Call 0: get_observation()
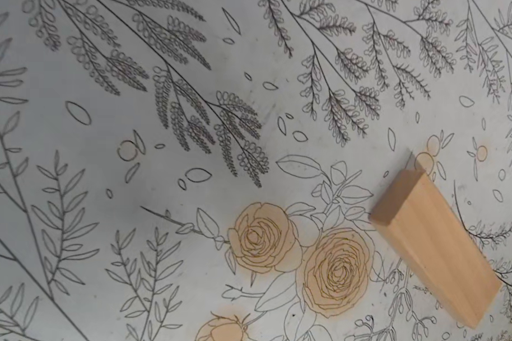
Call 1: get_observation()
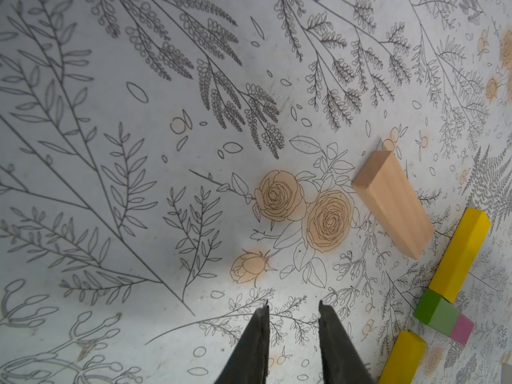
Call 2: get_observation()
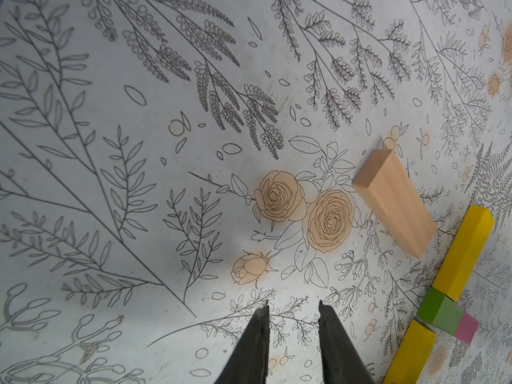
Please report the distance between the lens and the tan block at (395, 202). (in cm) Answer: 14.5
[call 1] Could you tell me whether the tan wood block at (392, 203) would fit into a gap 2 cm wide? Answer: no
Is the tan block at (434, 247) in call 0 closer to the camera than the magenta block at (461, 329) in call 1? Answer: yes
